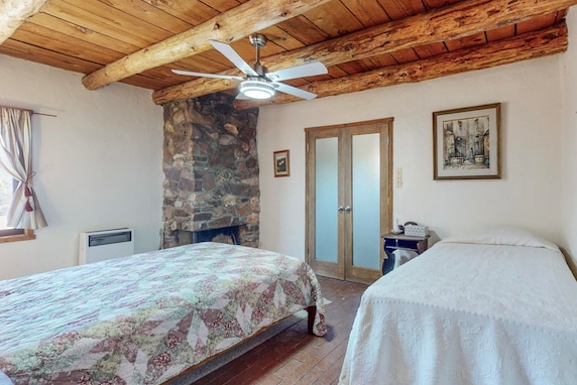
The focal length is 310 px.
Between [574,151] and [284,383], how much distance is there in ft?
8.98

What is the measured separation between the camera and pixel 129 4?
2.23 meters

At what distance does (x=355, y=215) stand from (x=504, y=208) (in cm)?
165

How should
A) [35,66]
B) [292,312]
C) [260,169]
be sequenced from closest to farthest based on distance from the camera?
[292,312], [35,66], [260,169]

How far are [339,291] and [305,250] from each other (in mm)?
952

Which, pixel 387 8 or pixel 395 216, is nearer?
pixel 387 8

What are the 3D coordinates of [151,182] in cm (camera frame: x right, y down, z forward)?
(-192, -14, 439)

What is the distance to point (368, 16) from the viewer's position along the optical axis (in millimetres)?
2437

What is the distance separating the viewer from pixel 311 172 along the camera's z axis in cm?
455

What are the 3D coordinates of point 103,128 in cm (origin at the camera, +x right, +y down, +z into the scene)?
(-230, -80, 386)

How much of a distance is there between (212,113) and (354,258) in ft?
9.35

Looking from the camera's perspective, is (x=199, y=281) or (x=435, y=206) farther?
(x=435, y=206)

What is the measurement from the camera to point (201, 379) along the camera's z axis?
2.12 metres

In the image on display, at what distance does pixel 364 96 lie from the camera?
13.3 ft

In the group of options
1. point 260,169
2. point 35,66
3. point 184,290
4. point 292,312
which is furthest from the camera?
point 260,169

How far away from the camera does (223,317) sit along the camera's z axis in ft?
6.63

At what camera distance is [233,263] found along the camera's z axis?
2.61 m

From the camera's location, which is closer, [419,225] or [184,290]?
[184,290]

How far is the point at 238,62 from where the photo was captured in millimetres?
2263

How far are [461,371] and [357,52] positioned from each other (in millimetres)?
2391

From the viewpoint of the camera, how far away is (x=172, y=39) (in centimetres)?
268

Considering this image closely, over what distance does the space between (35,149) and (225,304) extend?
2.87 meters

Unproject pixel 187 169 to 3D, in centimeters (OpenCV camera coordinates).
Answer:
(-138, -31, 425)
